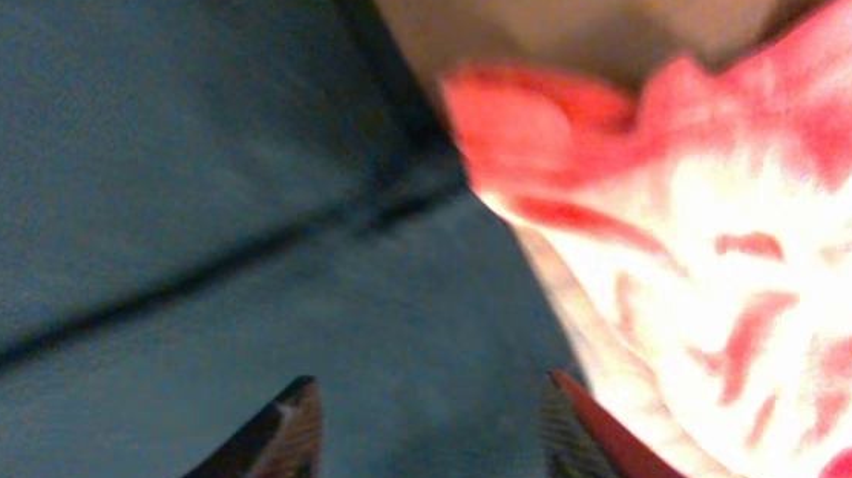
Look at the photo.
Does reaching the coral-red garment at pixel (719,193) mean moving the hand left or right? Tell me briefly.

Right, as far as I can tell.

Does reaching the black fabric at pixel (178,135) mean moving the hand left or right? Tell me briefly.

Left, as far as I can tell.

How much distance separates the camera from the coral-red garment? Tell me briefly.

Around 12.8 cm.

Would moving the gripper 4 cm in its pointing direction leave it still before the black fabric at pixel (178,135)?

yes

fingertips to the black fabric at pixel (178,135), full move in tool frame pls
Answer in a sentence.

Move 7.7 cm left, 3.5 cm up and 7.9 cm forward.

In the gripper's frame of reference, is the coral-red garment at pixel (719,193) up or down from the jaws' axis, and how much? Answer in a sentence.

Move 2.7 cm up.

